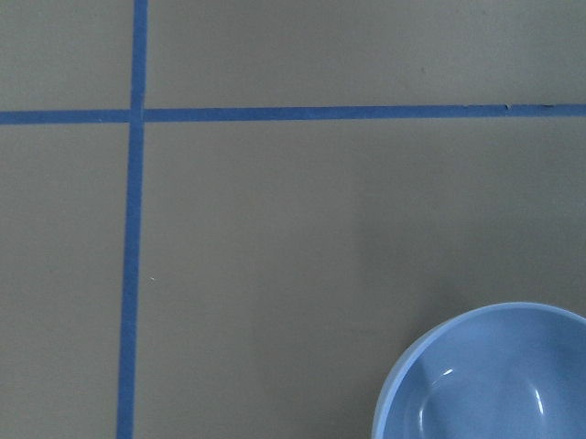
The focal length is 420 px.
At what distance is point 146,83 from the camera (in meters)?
0.300

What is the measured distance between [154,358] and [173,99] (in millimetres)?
176

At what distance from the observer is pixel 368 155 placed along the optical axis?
0.301 metres

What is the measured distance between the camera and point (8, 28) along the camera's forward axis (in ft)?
0.988

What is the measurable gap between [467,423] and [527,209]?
0.151 metres

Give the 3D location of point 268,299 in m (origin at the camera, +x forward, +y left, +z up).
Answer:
(0.280, 0.016, -0.052)

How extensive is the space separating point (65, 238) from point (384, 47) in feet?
0.858

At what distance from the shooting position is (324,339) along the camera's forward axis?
0.910 feet

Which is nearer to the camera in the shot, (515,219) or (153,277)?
(153,277)

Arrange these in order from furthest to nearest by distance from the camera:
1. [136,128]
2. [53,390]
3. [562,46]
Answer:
[562,46] > [136,128] > [53,390]

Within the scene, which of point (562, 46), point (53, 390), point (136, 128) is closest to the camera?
point (53, 390)

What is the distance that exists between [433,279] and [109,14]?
11.72 inches

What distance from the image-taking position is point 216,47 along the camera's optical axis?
308 mm

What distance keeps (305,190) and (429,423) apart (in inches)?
6.68

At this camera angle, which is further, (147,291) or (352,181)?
(352,181)

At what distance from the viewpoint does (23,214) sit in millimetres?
280

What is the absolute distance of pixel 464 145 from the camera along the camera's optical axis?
0.306 m

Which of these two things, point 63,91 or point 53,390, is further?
point 63,91

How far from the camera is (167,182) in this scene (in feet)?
0.949

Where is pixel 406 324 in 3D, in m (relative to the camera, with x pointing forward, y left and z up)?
(0.282, -0.075, -0.068)

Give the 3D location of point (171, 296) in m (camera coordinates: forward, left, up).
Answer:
(0.276, 0.079, -0.049)

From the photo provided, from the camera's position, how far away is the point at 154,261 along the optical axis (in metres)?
0.280

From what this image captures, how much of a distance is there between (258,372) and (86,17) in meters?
0.277
